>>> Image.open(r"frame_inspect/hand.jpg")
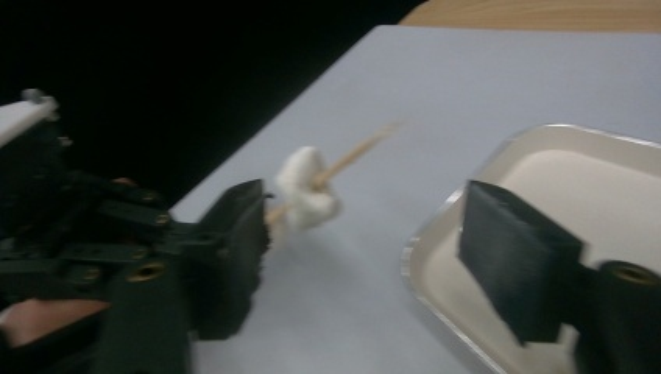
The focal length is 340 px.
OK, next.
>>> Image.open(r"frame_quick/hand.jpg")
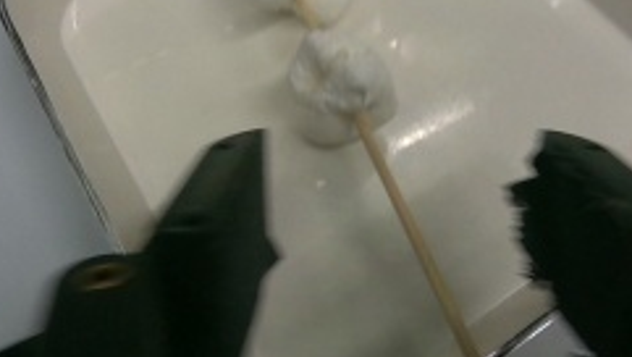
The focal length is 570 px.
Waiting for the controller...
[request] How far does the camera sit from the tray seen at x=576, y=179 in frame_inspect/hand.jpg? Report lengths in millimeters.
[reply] 210
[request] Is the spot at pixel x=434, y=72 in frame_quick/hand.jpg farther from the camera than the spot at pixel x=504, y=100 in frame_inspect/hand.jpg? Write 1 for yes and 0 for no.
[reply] 0
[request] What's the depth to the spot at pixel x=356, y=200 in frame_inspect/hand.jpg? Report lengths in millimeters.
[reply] 296
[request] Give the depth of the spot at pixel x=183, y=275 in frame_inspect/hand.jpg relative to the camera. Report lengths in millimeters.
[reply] 70
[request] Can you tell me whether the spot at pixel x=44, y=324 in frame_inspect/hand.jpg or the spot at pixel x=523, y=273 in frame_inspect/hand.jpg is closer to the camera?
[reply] spot at pixel x=523, y=273 in frame_inspect/hand.jpg
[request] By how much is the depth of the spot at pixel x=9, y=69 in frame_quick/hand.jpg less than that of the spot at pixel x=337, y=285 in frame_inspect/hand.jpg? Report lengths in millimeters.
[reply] 98
